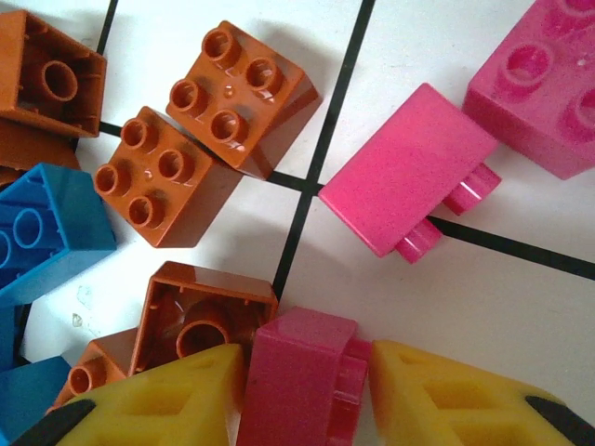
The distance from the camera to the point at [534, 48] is 75 mm.
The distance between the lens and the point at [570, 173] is 85 mm.
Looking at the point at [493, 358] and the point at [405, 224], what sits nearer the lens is the point at [405, 224].
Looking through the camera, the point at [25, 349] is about 147 mm away.
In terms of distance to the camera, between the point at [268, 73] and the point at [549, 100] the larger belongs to the point at [268, 73].
